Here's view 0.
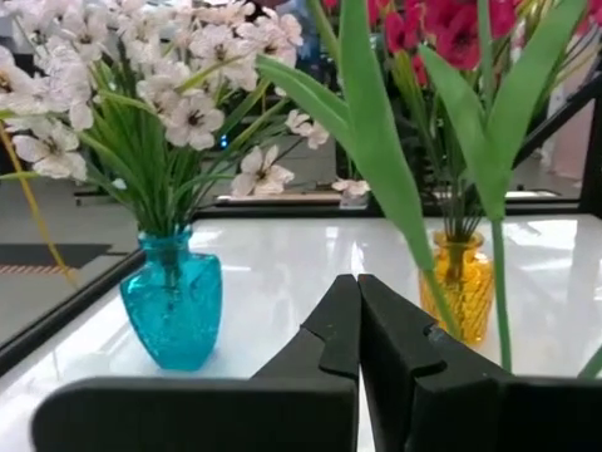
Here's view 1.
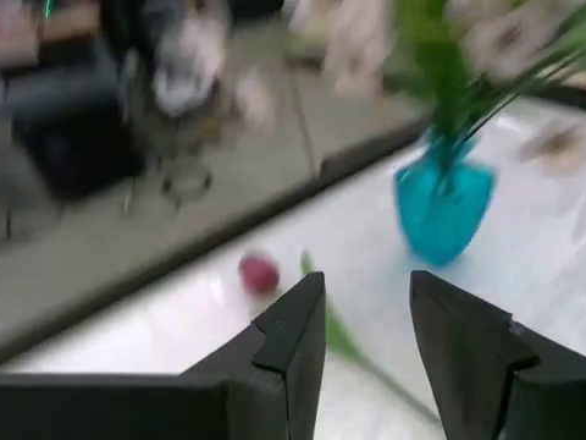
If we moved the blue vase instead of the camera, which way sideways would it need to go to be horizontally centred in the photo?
left
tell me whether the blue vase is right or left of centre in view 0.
left
